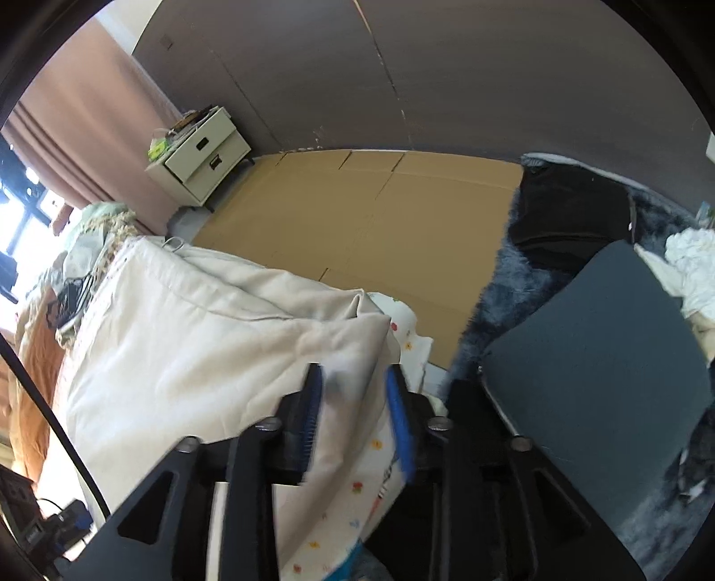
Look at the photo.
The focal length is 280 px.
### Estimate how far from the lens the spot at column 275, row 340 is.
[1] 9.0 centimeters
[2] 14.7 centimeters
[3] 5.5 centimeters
2

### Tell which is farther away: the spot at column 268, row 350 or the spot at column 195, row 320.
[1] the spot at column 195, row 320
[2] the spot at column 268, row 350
1

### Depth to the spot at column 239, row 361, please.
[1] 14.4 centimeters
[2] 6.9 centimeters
1

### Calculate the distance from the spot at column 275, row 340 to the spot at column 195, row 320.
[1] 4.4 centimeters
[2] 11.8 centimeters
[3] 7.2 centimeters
3

